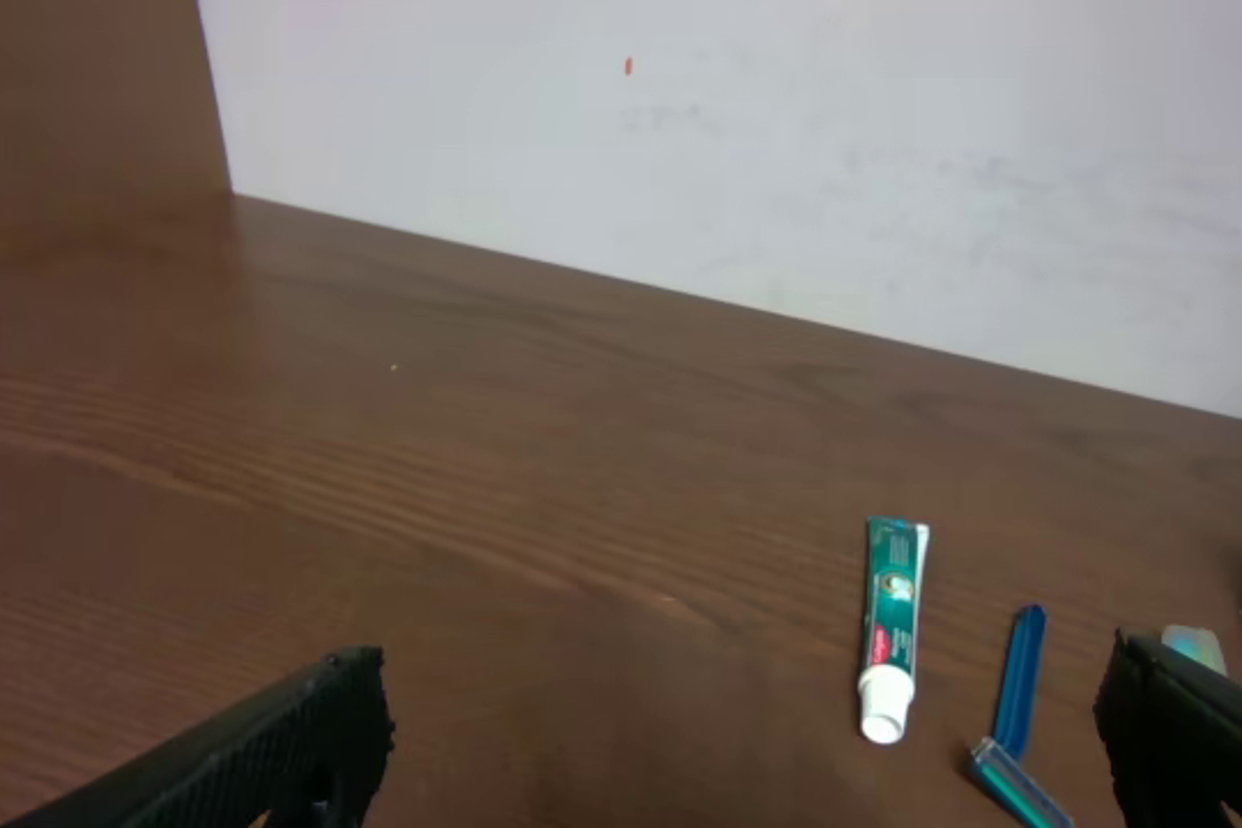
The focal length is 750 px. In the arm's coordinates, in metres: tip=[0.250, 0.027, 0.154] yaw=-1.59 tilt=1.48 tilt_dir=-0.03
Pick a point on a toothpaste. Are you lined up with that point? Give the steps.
Toothpaste: at (895, 537)
Going straight down, the gripper lands: below the image
Error right in the image: about 0.110 m
Error up in the image: about 0.223 m
Image right, in the arm's axes = (cos(yaw), sin(yaw)) = (cos(-1.59), sin(-1.59)) = (-0.019, -1.000)
Image up, in the arm's axes = (-sin(yaw), cos(yaw)) = (1.000, -0.019)
Move = error right * image right + error up * image up = 0.110 * (-0.019, -1.000) + 0.223 * (1.000, -0.019) = (0.221, -0.114) m
Target = tip + move = (0.250, 0.027) + (0.221, -0.114) = (0.471, -0.087) m
Length of the move = sqrt(0.221^2 + (-0.114)^2) = 0.249 m
Lined up (within 0.02 m)? 0.249 >= 0.02, so no
